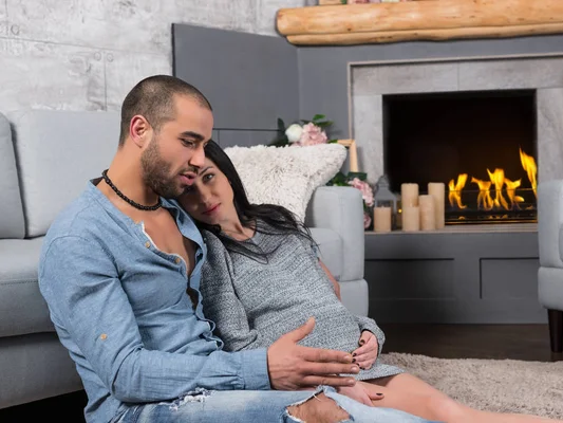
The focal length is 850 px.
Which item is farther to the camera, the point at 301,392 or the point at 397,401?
the point at 397,401

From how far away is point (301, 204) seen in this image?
2.80 m

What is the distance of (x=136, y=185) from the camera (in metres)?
1.52

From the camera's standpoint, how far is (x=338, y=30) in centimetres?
421

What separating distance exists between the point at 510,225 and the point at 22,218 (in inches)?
90.5

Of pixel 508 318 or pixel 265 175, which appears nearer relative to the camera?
pixel 265 175

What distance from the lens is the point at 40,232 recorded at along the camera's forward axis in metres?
2.74

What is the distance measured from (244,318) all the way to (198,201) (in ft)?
0.89

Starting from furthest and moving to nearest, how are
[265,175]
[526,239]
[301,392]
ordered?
[526,239] → [265,175] → [301,392]

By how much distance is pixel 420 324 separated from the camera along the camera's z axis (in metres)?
3.85

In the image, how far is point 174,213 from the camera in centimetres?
164

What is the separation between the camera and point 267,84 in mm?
4277

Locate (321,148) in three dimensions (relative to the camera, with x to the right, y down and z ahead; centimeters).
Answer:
(14, -22, 297)

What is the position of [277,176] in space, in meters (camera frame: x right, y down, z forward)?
(-0.01, -0.12, 2.83)

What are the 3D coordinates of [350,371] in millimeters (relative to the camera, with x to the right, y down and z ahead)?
(112, 260, 1384)

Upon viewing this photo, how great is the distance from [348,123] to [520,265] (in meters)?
1.16

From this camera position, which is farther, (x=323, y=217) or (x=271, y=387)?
(x=323, y=217)

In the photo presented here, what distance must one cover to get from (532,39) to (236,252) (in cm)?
289

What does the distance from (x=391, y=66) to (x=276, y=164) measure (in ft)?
5.62

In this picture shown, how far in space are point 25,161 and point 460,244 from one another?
1964 mm

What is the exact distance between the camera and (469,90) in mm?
4322

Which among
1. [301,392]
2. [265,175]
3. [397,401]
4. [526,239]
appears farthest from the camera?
[526,239]

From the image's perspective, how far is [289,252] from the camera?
6.18 feet
